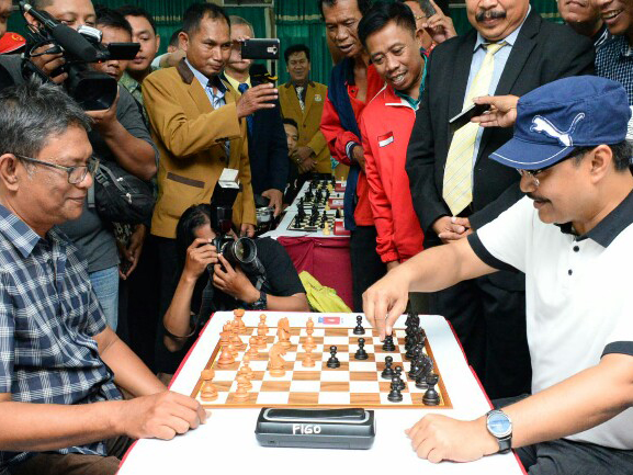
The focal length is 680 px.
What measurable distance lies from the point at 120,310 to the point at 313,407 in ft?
5.94

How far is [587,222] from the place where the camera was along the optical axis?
5.40ft

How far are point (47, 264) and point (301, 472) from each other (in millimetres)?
937

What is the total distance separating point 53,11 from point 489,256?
79.5 inches

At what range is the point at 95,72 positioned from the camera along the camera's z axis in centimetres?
228

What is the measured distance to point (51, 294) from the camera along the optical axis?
178 cm

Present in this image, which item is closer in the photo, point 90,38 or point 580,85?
point 580,85

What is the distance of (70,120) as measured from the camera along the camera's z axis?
1777 mm

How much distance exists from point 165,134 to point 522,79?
1.71 metres

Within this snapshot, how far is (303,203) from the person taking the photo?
495 centimetres

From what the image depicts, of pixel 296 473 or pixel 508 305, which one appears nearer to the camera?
pixel 296 473

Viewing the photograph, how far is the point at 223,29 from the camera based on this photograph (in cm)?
345

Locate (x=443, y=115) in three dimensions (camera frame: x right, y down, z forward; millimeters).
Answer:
(497, -475, 2645)

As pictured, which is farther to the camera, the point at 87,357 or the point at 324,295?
the point at 324,295

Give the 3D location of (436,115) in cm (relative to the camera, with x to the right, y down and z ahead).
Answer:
(47, -48, 268)

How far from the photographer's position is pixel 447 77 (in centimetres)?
266

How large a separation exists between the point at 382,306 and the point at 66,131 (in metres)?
0.95

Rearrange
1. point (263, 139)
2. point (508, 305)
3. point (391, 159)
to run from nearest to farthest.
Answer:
point (508, 305), point (391, 159), point (263, 139)

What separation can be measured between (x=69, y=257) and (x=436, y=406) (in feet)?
3.64

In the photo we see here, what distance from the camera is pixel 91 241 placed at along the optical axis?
276 cm

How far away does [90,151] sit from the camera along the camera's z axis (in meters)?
1.83

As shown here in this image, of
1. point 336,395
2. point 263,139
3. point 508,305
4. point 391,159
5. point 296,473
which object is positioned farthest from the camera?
point 263,139

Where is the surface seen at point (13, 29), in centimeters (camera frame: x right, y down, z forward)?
(-506, -348, 1133)
